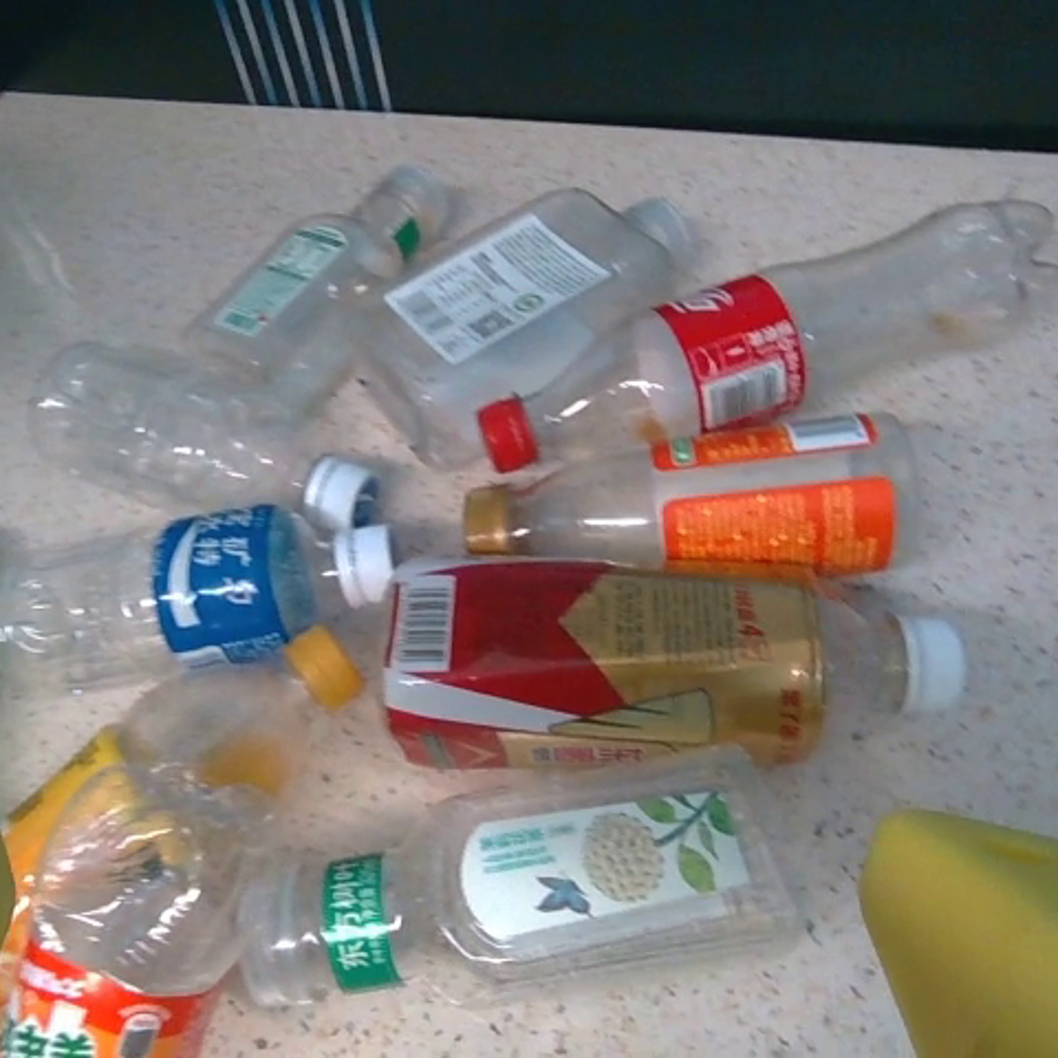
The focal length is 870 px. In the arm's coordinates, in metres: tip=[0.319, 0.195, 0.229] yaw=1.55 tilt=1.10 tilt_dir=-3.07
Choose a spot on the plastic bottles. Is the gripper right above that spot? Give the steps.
Plastic bottles: at (594, 640)
Spot straight below the gripper: (560, 1053)
Offset right in the image: about 0.025 m
Offset up in the image: about 0.106 m
Image right, in the arm's axes = (cos(yaw), sin(yaw)) = (cos(1.55), sin(1.55)) = (0.021, 1.000)
Image up, in the arm's axes = (-sin(yaw), cos(yaw)) = (-1.000, 0.021)
Move = offset right * image right + offset up * image up = 0.025 * (0.021, 1.000) + 0.106 * (-1.000, 0.021) = (-0.105, 0.027) m
New position = tip + move = (0.319, 0.195) + (-0.105, 0.027) = (0.214, 0.222) m
Length of the move = sqrt((-0.105)^2 + 0.027^2) = 0.108 m
Lined up (within 0.02 m)? 0.108 >= 0.02, so no
